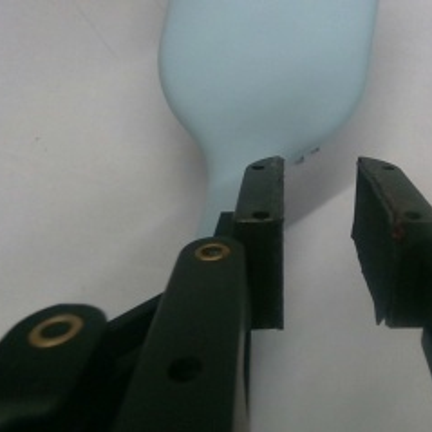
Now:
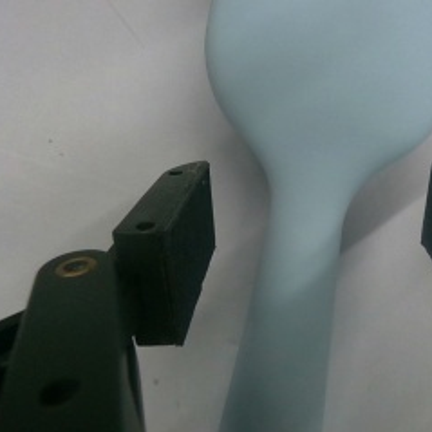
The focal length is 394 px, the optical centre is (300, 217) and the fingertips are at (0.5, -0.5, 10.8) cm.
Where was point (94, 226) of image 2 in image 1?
[71, 211]
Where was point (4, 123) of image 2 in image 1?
[0, 124]
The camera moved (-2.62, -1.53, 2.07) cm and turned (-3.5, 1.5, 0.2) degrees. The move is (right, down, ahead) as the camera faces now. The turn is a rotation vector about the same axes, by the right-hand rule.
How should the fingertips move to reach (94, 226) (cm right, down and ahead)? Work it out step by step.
In image 1: (71, 211)
Lens distortion: small
Without the rotation = (71, 211) rotated by (3.5, -1.5, -0.2) degrees = (56, 187)
Parallax in y = 187 - 226 = -39 px
Pixels from centre = 187 - 217 = -30 px
Depth = (focal length * move down - pixels from centre * move ahead) / parallax = (394 * (-1.53) - (-30) * 2.07) / (-39) = (-602.82 - (-62.1)) / (-39) = -540.72 / (-39) = 13.9 cm
Right of the camera = (x - centre x) * depth / focal length = (94 - 300) * 13.9 / 394 = -7.3 cm
Down from the camera = (y - centre y) * depth / focal length = (226 - 217) * 13.9 / 394 = 0.3 cm
Offset = (right, down, depth) - fingertips = (-7.3, 0.3, 13.9) - (0.5, -0.5, 10.8) = (-7.8, 0.8, 3.1) cm
Between the fingers? no
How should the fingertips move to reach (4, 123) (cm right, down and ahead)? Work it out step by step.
In image 1: (0, 124)
Lens distortion: small
Without the rotation = (0, 124) rotated by (3.5, -1.5, -0.2) degrees = (-22, 97)
Parallax in x = -22 - 4 = -26 px
Pixels from centre = -22 - 300 = -322 px
Depth = (focal length * move right - pixels from centre * move ahead) / parallax = (394 * (-2.62) - (-322) * 2.07) / (-26) = (-1032.28 - (-666.54)) / (-26) = -365.74 / (-26) = 14.1 cm
Right of the camera = (x - centre x) * depth / focal length = (4 - 300) * 14.1 / 394 = -10.6 cm
Down from the camera = (y - centre y) * depth / focal length = (123 - 217) * 14.1 / 394 = -3.4 cm
Offset = (right, down, depth) - fingertips = (-10.6, -3.4, 14.1) - (0.5, -0.5, 10.8) = (-11.1, -2.9, 3.3) cm
Between the fingers? no
